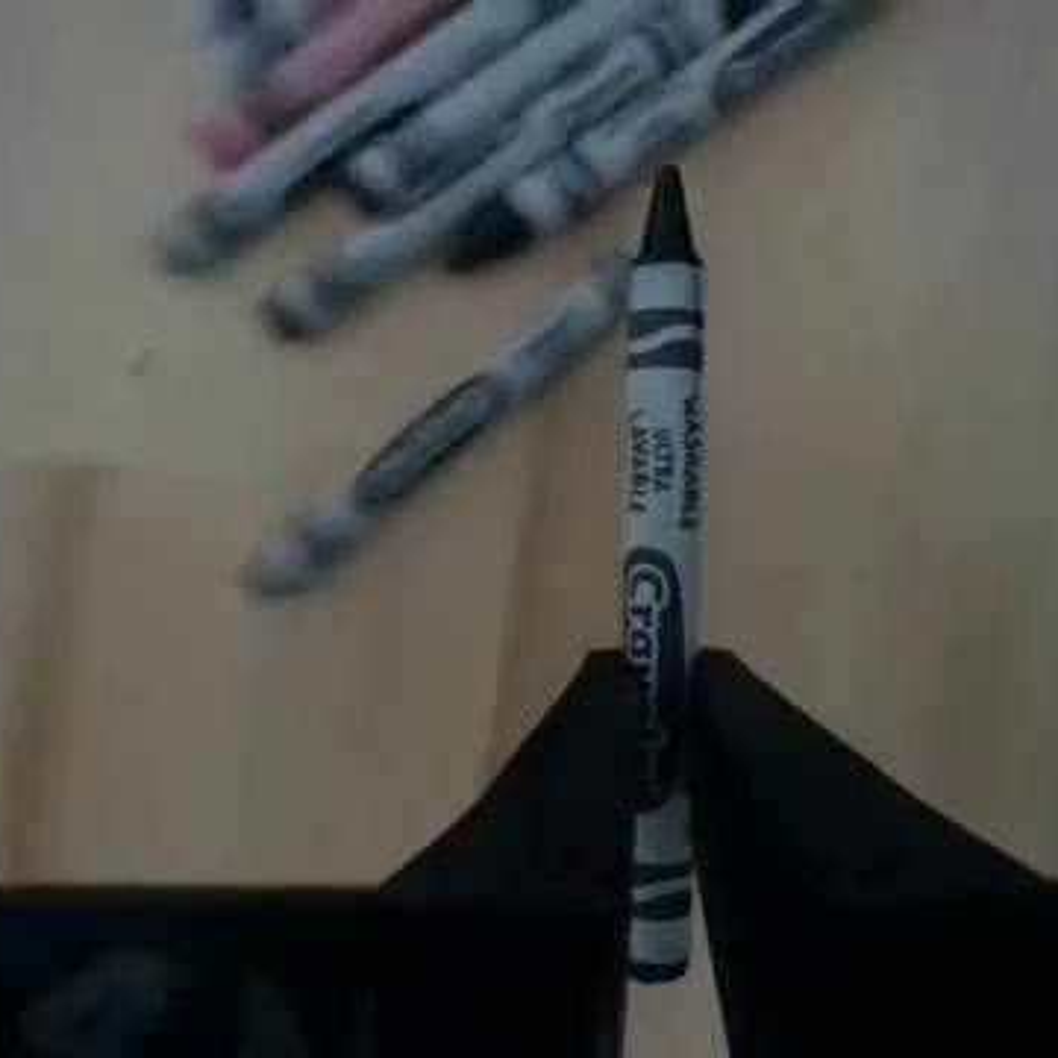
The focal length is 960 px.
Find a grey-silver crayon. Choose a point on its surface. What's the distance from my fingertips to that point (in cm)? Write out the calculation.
Where the fingertips would meet: pixel (661, 704), depth ≈ 11.0 cm
Grey-silver crayon: pixel (315, 295), depth ≈ 14.3 cm
Ahead = object depth − fingertip depth = 14.3 − 11.0 = 3.3 cm
Right of the fingertips ≈ -4.9 cm
Down from the fingertips ≈ -5.6 cm
Straight-line distance = √(ahead² + right² + down²) = √(3.3² + (-4.9)² + (-5.6)²) = 8.1 cm
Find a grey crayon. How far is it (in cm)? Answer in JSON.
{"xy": [327, 530], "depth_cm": 14.7}
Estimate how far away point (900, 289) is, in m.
0.140
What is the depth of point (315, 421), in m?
0.148
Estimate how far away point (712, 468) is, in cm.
14.3
